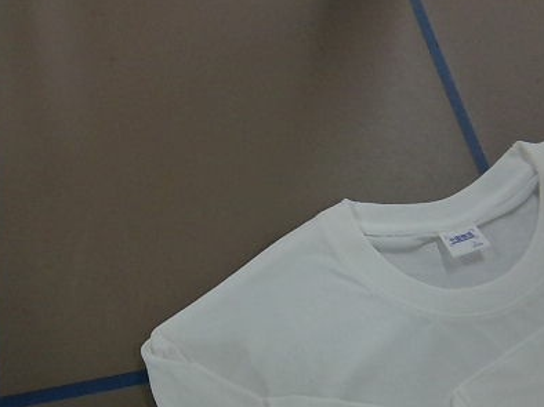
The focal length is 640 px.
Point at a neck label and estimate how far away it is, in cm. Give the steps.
Pixel: (467, 240)
Edges: (445, 246), (482, 235)
Apparent size = √((482 - 445)² + (246 - 235)²) = 39 px
Physical size ≈ 3.0 cm
Distance from the camera = focal length · physical size / apparent size = 640 · 3.0 / 39 = 49.2 cm
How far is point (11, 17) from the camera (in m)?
0.587
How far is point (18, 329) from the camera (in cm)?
47.4
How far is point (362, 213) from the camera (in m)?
0.495
